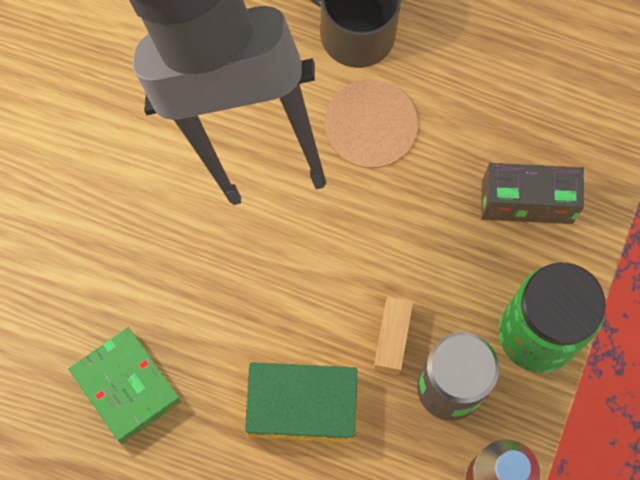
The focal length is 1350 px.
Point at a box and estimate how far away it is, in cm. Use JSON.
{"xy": [124, 385], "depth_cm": 131.7}
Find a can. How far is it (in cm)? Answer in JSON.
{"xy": [457, 376], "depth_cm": 123.1}
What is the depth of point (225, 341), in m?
1.36
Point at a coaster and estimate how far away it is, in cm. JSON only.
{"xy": [371, 123], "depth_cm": 142.2}
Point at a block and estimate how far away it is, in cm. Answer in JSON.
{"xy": [393, 335], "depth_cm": 133.6}
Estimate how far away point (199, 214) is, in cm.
139.7
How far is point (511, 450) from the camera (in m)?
1.23
